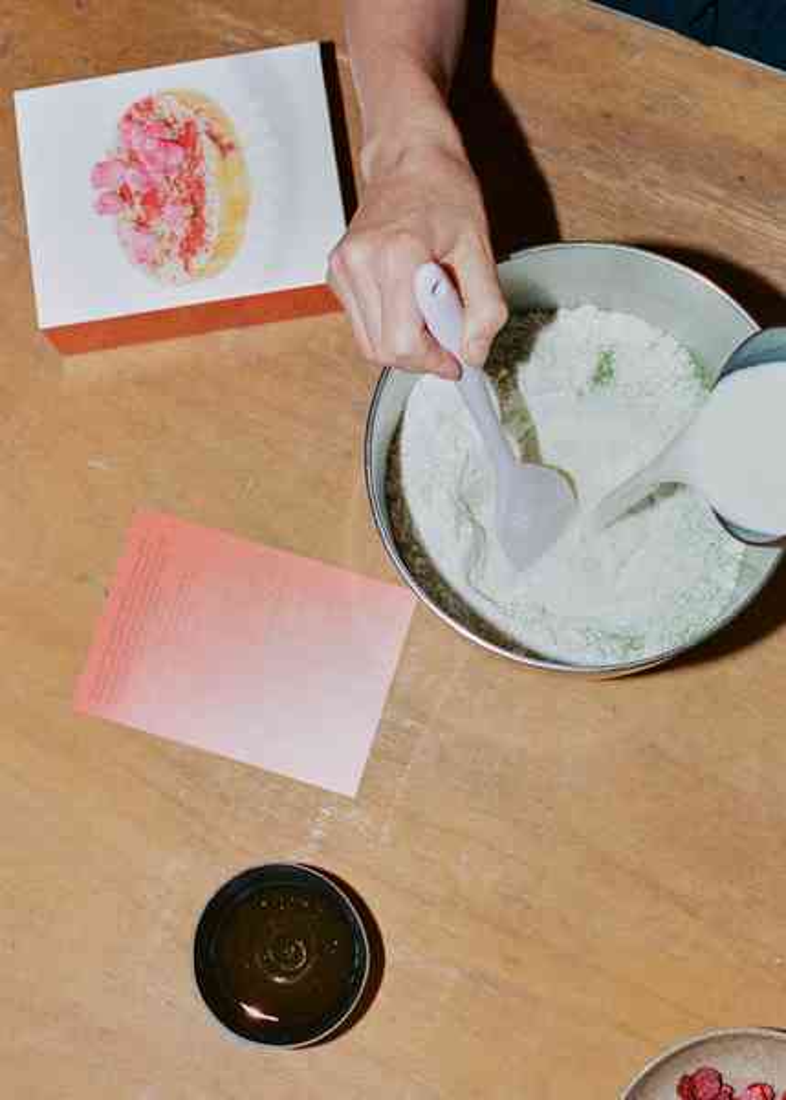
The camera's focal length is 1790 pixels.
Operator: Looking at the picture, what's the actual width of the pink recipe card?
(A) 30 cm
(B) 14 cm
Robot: B
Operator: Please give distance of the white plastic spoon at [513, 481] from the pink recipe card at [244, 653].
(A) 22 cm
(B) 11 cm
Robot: A
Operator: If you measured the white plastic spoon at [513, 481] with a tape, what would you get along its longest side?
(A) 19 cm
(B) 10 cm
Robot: A
